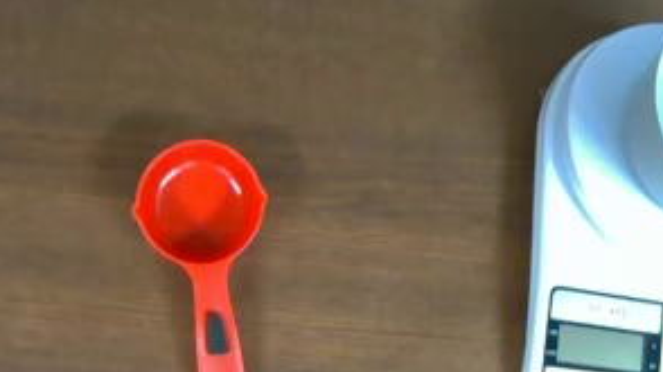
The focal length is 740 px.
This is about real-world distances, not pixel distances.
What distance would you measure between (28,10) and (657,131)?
32.0 centimetres

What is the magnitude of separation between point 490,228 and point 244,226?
0.14 m

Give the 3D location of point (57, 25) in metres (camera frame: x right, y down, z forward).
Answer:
(-0.141, -0.083, 0.384)

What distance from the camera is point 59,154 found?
36.6 cm

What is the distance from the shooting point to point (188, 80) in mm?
390

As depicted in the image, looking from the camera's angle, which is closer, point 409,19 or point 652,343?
point 652,343

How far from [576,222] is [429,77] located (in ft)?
0.38

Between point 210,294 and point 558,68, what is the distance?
9.77 inches

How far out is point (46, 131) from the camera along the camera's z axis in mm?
368

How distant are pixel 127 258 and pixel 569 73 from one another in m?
0.26

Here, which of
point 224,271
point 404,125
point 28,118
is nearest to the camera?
point 224,271

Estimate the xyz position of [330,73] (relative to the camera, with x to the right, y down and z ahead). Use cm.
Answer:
(0.0, -6.2, 40.8)

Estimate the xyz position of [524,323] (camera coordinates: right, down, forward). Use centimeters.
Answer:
(10.4, 7.4, 39.1)

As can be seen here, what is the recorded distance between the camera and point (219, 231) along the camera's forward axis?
36.2 centimetres

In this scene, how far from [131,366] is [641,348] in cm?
26.1

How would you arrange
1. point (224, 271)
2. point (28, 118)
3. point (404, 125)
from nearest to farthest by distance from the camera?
point (224, 271) → point (28, 118) → point (404, 125)

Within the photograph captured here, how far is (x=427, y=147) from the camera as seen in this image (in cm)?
40.8

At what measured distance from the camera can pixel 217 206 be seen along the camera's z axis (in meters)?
0.37

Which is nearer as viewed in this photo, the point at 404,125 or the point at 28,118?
the point at 28,118

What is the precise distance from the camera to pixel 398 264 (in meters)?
0.39

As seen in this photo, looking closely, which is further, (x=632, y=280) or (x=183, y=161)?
(x=632, y=280)

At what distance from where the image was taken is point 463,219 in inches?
15.76

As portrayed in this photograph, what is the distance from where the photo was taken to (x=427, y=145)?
0.41 metres
